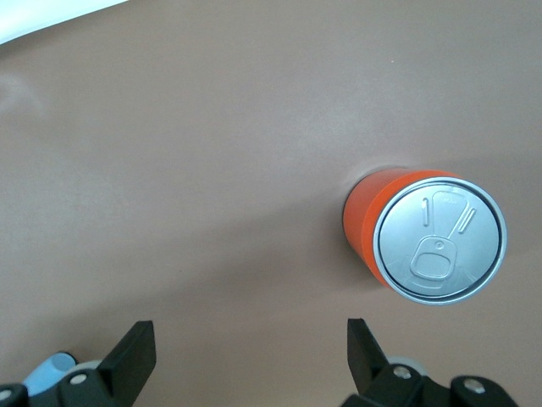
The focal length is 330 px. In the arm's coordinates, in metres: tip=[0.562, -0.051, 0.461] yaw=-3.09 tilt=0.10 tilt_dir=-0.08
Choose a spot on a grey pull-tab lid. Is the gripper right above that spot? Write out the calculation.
Grey pull-tab lid: at (439, 246)
Where the gripper would land: (289, 210)
Offset right in the picture: about 0.199 m
Offset up in the picture: about -0.021 m
Picture right, in the arm's axes = (cos(yaw), sin(yaw)) = (cos(-3.09), sin(-3.09)) = (-0.999, -0.052)
Picture up, in the arm's axes = (-sin(yaw), cos(yaw)) = (0.052, -0.999)
Move = offset right * picture right + offset up * picture up = 0.199 * (-0.999, -0.052) + (-0.021) * (0.052, -0.999) = (-0.200, 0.011) m
New position = tip + move = (0.562, -0.051) + (-0.200, 0.011) = (0.362, -0.040) m
Distance to move = sqrt((-0.200)^2 + 0.011^2) = 0.200 m
Lined up (within 0.02 m)? 0.200 >= 0.02, so no
